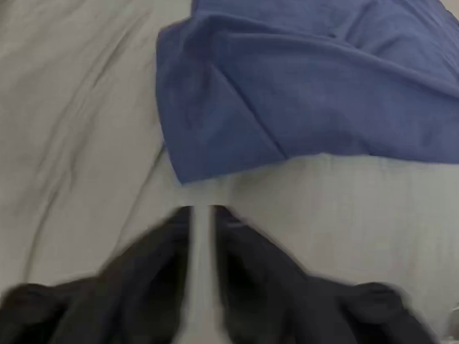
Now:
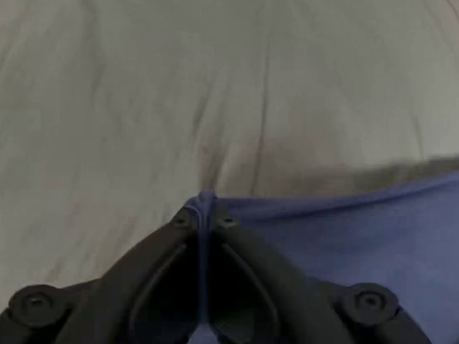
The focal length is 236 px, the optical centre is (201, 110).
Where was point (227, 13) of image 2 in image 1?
out of view
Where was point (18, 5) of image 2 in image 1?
out of view
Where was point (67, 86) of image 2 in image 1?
out of view
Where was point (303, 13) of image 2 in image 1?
out of view
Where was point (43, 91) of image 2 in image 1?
out of view
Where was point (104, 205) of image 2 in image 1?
out of view
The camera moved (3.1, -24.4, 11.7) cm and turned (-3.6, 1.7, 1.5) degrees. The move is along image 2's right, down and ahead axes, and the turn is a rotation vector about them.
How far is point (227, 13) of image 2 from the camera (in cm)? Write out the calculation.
In image 1: out of view, so can't triangulate
Depth by eye ~ 20.7 cm
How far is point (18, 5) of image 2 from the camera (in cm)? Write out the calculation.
In image 1: out of view, so can't triangulate
Depth by eye ~ 20.7 cm
